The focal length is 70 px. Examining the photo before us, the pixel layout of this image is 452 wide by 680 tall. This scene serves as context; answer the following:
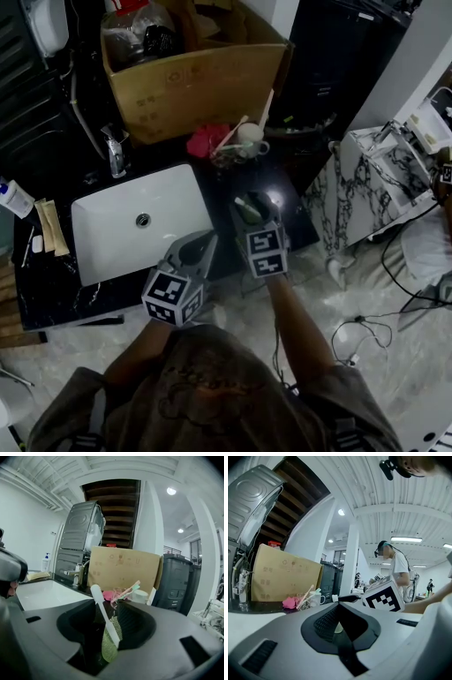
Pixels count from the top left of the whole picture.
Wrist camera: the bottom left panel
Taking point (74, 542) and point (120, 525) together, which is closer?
point (74, 542)

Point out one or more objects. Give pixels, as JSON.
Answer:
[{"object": "green handle", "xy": [107, 629]}]

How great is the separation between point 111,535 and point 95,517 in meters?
1.23

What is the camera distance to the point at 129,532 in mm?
1768

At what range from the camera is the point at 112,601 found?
0.32m

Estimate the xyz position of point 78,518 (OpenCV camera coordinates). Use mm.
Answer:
(-474, -713, 741)

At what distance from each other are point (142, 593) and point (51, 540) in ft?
9.17

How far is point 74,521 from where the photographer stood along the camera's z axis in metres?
0.75

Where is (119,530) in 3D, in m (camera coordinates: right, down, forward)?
(0.230, -1.065, 1.710)

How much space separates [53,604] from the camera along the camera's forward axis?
193 millimetres

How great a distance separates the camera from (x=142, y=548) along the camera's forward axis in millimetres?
1033

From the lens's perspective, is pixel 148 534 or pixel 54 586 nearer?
pixel 54 586

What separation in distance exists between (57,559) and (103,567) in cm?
85.5

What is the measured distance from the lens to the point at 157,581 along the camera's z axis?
445 millimetres

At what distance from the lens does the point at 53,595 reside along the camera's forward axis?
251 millimetres

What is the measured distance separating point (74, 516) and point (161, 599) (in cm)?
168.1

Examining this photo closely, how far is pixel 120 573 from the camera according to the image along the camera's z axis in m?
0.46

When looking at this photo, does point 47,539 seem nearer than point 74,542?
No
